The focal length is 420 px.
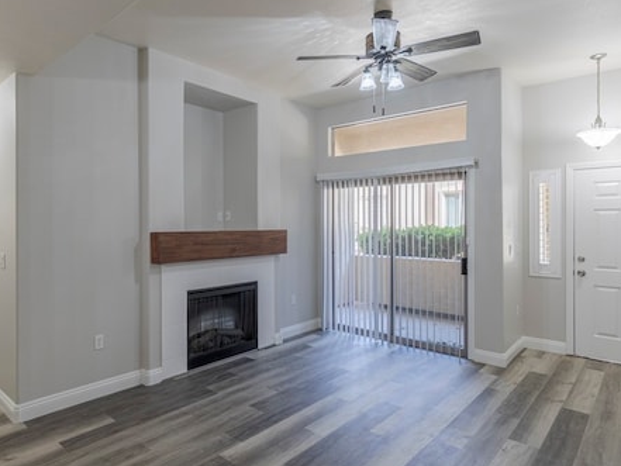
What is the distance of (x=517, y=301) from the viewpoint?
504 centimetres

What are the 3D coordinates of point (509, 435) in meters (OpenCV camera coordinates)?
(1.34, 1.38, 3.09)

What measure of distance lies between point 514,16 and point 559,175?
224 cm

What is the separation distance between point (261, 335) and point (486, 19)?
375 cm

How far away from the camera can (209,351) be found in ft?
14.1

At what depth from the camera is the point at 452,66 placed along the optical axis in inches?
173

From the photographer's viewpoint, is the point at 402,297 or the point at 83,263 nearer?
the point at 83,263

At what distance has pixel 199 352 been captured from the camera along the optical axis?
420 centimetres

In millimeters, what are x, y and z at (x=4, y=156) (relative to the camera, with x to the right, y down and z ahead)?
(-2421, -602, 3101)

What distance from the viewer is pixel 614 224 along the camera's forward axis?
4.71 m

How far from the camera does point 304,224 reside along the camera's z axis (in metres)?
5.67

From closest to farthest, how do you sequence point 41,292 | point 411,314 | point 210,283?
point 41,292 < point 210,283 < point 411,314

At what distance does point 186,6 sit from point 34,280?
2331 millimetres

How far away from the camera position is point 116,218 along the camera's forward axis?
3510 millimetres

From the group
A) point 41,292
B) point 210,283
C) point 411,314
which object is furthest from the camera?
point 411,314

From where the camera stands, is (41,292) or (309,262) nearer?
(41,292)

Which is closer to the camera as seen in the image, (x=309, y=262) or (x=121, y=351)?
(x=121, y=351)

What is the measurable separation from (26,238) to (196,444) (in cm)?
194

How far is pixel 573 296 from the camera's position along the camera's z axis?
4926 mm

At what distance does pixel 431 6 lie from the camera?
3093mm

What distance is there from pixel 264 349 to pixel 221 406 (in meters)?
1.49

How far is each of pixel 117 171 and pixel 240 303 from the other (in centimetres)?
199

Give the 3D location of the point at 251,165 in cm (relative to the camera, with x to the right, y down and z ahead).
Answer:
(-70, -79, 485)
